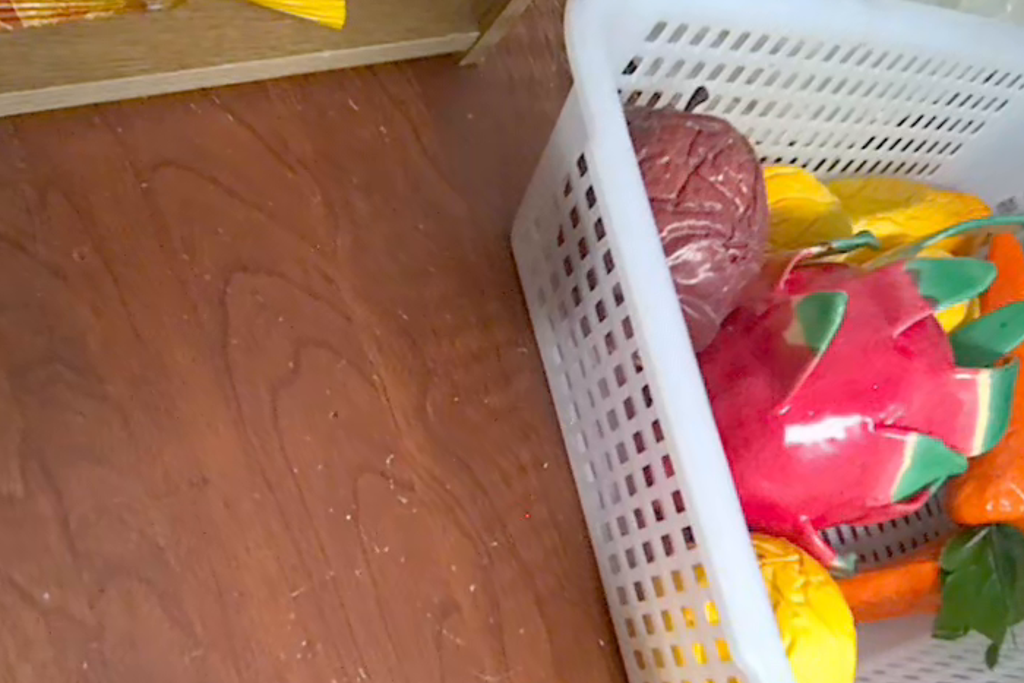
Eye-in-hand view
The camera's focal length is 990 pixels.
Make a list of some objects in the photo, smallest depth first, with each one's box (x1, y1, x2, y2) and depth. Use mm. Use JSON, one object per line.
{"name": "red dragon fruit", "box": [698, 257, 1018, 566], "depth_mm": 329}
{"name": "orange carrot", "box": [837, 543, 942, 622], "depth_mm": 408}

